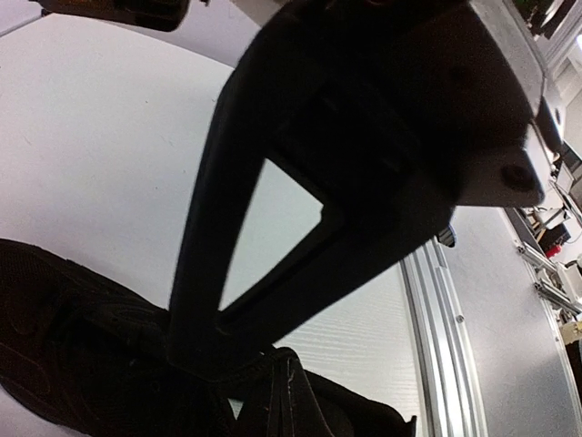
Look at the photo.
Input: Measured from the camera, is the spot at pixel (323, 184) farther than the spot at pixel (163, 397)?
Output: No
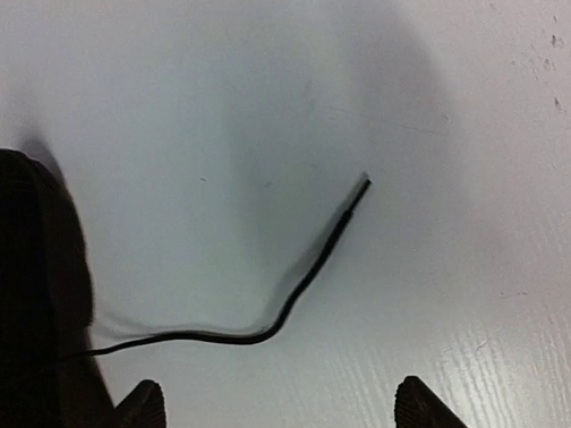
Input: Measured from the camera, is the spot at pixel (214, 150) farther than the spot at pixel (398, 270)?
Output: Yes
